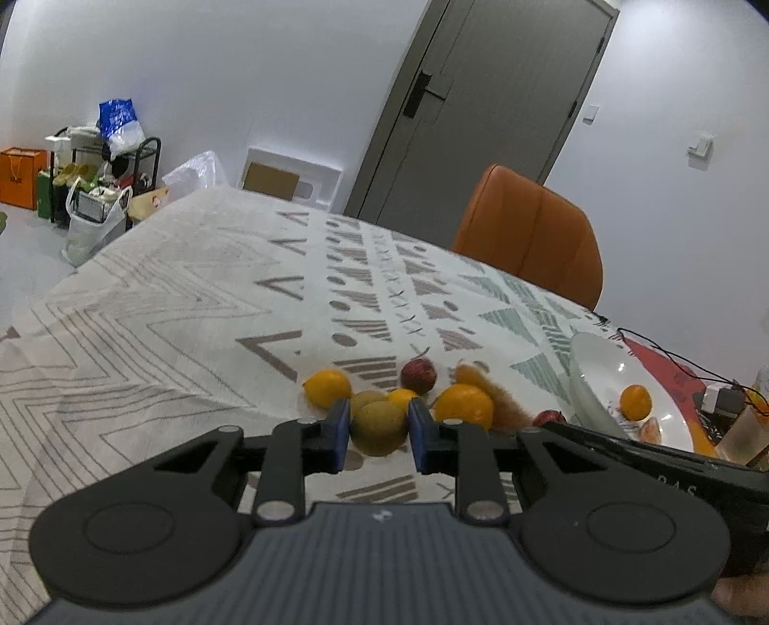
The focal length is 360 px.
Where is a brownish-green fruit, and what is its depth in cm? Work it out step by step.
Location: (378, 431)
Edge pixels: (378, 401), (378, 456)
Size in pixels = 456 − 401 = 55 px
True size ≈ 2.1 cm
Depth = focal length × true size / size in pixels = 360 × 2.1 / 55 = 13.7 cm
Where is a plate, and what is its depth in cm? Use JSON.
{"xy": [601, 369], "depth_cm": 37.3}
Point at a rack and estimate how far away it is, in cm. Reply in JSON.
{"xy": [150, 148], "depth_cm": 130.4}
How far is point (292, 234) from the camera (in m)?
0.385
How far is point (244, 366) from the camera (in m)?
0.207
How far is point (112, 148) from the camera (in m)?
1.125
